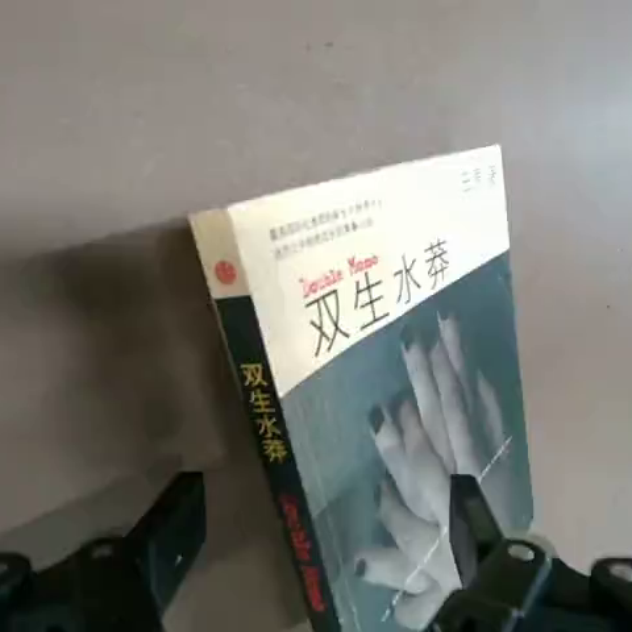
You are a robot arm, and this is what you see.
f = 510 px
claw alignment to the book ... right by 0.010 m; up by 0.060 m
